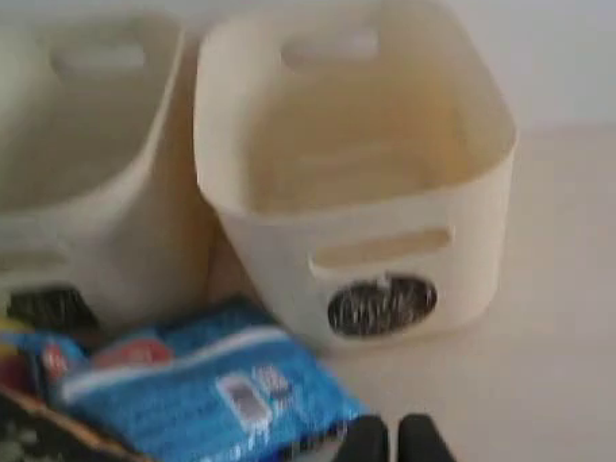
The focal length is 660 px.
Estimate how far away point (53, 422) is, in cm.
30.2
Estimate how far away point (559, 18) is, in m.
0.506
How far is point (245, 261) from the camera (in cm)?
37.9
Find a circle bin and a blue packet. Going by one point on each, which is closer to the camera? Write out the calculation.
Circle bin: at (355, 133), depth ≈ 57.4 cm
Blue packet: at (215, 393), depth ≈ 35.3 cm
Comparison: 35.3 < 57.4
Closer to the camera: blue packet
